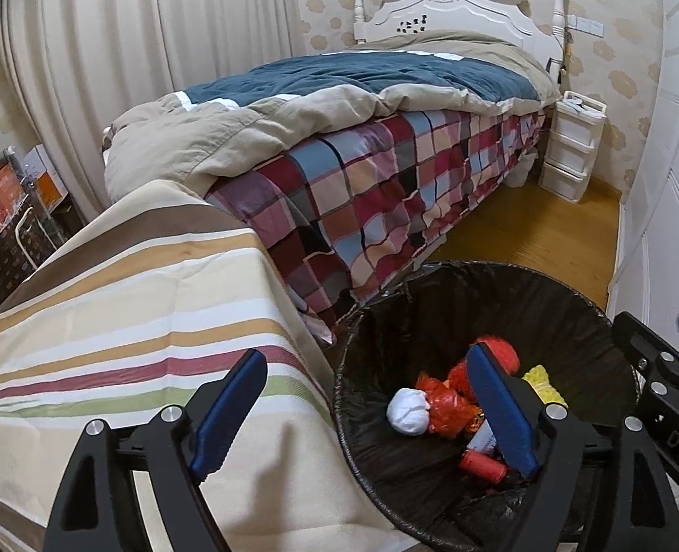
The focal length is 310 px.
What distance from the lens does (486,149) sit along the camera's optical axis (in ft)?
2.615

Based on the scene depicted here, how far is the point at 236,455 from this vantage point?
0.119m

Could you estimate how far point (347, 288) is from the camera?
57.1 centimetres

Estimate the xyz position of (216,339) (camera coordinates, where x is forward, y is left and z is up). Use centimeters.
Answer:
(17.0, 7.4, -3.8)

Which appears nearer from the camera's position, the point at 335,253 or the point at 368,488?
the point at 368,488

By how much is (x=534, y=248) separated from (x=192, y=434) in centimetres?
131.8

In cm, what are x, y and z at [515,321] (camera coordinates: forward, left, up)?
(28.5, -18.8, -5.0)

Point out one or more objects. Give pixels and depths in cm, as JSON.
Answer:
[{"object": "white paper ball", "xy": [409, 411], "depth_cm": 24.3}, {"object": "black liner", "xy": [461, 285], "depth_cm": 29.1}]

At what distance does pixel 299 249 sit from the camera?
18.06 inches

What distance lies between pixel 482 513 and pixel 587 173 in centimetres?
175.9

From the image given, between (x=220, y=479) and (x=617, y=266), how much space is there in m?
1.479

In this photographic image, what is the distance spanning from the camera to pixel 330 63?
3.619ft

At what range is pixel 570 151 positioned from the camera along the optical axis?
112.6cm

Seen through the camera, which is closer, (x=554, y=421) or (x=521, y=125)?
(x=554, y=421)

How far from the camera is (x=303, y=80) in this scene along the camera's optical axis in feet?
1.500

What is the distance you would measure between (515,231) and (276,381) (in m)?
1.303

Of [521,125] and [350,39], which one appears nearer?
[521,125]

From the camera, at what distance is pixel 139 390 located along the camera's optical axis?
146 mm
